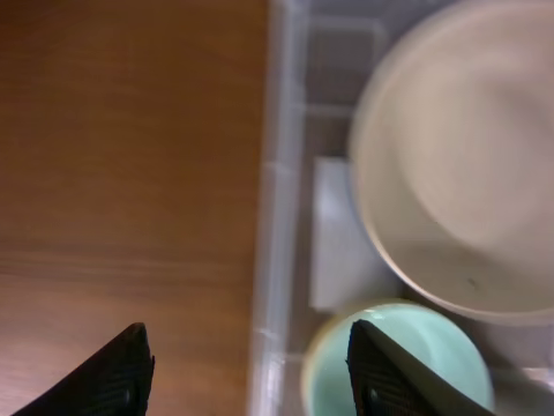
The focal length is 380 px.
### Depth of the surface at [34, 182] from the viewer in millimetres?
309

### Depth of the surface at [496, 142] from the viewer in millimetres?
292

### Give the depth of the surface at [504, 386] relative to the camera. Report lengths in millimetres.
323

